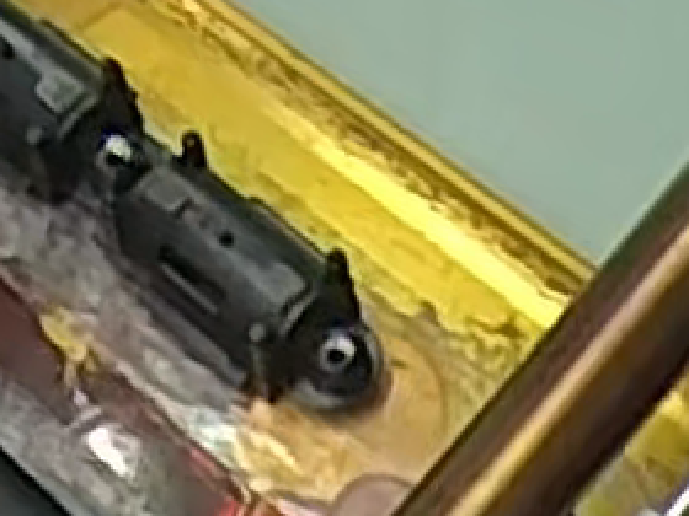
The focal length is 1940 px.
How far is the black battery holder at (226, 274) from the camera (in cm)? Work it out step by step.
Opposite edges: (131, 140), (362, 412)
Physical size ~ 4.0 cm
Size in the image = sqrt((362 - 131)**2 + (412 - 140)**2) = 357 px
Distance from the camera = focal length * physical size / size in the image = 1940 * 4.0 / 357 = 21.7 cm
